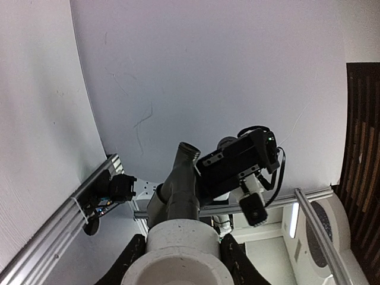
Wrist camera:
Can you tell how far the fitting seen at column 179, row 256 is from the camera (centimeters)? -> About 6.7 centimeters.
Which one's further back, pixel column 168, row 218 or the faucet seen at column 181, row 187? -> The faucet seen at column 181, row 187.
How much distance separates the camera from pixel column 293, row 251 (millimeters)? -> About 4034 millimeters.
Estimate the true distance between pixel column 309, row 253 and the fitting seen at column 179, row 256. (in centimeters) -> About 400.6 centimeters.
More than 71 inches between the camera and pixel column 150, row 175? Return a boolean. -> False
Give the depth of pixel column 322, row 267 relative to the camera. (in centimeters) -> About 220.1 centimeters.
